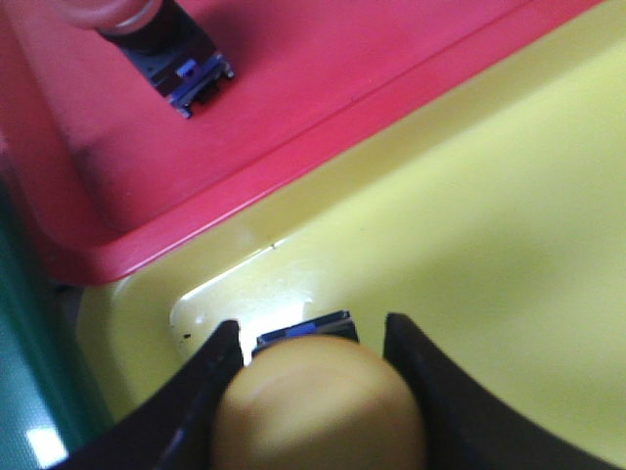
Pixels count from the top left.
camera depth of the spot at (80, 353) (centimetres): 15
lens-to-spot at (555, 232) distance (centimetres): 19
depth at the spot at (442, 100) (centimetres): 18
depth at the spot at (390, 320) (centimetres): 11
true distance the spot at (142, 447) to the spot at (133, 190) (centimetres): 17
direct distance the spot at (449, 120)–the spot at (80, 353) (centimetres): 16
